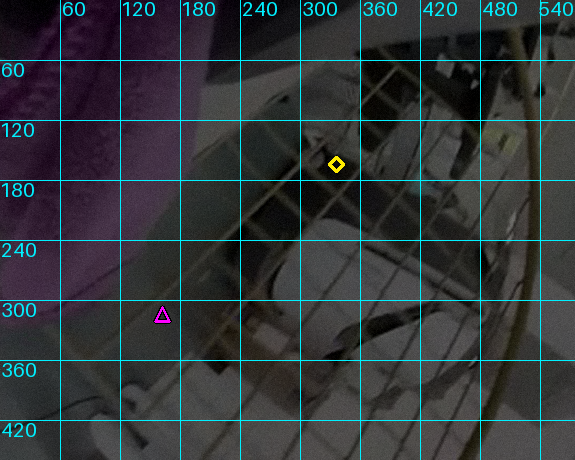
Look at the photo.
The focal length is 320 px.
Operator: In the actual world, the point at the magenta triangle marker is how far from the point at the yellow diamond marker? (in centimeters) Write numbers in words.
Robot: One hundred two centimetres.
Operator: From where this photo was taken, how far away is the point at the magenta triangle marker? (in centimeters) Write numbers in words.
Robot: One hundred eighteen centimetres.
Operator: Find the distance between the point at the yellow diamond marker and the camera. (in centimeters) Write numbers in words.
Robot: One hundred fifty-four centimetres.
